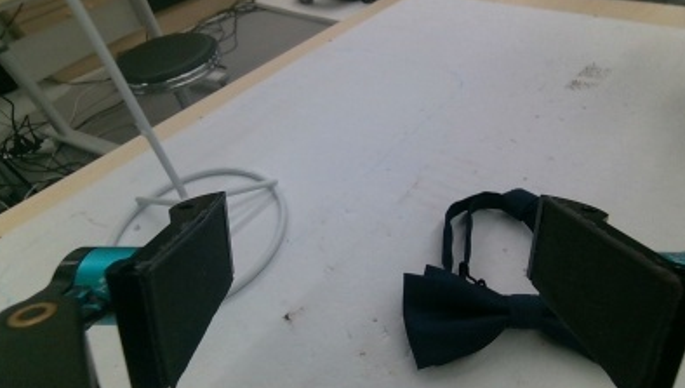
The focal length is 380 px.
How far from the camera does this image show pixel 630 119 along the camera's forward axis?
12.12 inches

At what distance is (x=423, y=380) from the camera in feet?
0.626

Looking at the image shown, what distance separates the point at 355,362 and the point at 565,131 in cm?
25.1

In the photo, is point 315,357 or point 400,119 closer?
point 315,357

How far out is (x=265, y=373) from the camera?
0.204 m

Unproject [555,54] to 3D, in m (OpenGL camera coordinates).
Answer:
(0.224, 0.146, -0.394)

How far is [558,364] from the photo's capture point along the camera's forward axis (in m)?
0.187

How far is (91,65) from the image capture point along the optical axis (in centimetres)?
216.4

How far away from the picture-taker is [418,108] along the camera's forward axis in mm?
359

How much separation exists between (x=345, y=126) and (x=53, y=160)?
166.6 centimetres

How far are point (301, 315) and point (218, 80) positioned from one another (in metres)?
1.780

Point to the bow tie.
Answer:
[466,314]

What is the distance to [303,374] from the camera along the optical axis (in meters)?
0.200

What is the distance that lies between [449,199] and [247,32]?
7.945 ft

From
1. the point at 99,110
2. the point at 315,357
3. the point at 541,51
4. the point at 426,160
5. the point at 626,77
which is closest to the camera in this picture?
the point at 315,357

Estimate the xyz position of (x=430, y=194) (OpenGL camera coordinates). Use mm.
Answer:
(65, 0, -279)

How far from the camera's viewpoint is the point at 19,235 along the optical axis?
0.308 metres

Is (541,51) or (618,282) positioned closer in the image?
(618,282)
